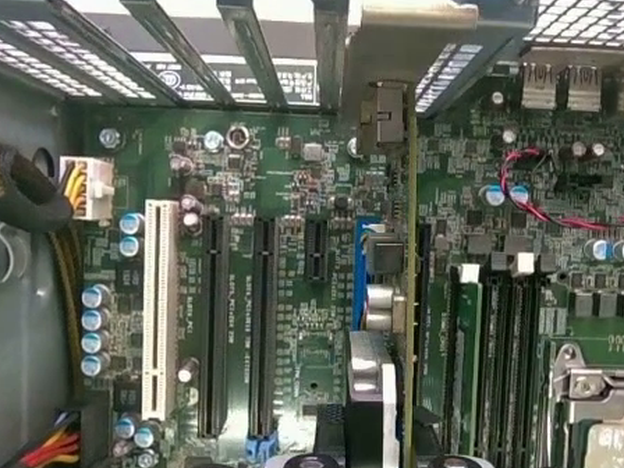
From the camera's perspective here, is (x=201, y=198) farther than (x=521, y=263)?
Yes

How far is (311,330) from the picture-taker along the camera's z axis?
227 mm

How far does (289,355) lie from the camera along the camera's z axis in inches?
8.95

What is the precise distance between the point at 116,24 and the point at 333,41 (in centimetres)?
5.2

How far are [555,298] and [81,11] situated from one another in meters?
0.20

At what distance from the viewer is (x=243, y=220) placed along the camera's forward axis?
0.745ft

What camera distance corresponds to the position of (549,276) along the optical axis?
0.21 meters

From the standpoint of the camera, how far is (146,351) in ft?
0.71

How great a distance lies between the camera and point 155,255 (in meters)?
0.22

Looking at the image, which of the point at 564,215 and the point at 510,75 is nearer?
the point at 510,75

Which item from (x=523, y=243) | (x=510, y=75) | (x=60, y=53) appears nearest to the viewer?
(x=60, y=53)

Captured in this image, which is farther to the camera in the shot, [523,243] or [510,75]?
[523,243]

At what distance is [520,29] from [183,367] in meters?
0.17

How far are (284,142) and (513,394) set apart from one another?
0.14m

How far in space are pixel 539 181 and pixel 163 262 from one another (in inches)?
6.11

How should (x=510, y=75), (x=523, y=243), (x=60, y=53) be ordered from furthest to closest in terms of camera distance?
(x=523, y=243) > (x=510, y=75) > (x=60, y=53)

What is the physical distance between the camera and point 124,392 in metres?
0.23

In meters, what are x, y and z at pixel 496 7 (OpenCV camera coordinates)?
(0.039, -0.048, 0.114)

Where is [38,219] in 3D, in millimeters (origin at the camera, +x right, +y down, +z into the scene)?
(-84, -4, 174)

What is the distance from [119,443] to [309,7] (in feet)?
0.60

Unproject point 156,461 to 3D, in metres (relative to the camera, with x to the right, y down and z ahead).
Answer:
(-0.064, 0.095, 0.229)

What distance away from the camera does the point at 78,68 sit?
0.17m

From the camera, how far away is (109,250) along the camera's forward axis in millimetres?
228
